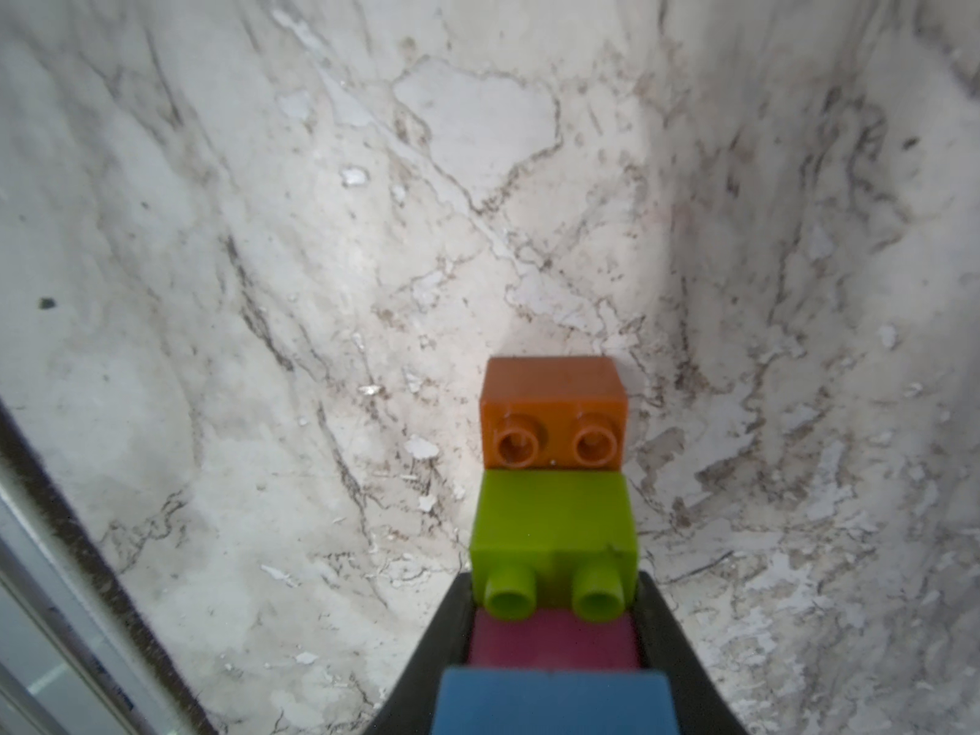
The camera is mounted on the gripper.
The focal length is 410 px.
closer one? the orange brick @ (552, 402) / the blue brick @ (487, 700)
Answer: the blue brick
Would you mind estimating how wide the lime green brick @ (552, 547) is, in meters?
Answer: 0.029 meters
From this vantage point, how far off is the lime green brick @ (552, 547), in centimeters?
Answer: 7.2 centimeters
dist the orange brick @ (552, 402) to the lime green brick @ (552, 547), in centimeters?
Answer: 2.6 centimeters
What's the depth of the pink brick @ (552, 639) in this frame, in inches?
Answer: 2.8 inches
